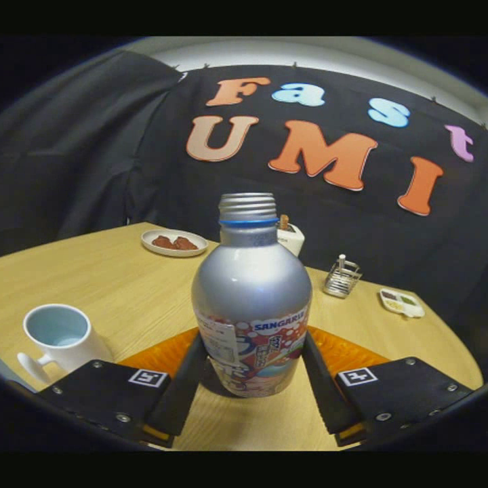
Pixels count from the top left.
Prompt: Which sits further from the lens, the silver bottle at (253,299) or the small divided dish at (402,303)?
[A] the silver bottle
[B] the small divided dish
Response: B

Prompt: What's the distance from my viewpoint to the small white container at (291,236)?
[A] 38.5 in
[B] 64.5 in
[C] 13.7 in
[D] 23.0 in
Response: D

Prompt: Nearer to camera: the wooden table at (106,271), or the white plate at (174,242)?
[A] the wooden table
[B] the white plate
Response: A

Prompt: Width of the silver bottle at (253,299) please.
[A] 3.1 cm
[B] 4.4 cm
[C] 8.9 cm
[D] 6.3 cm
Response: D

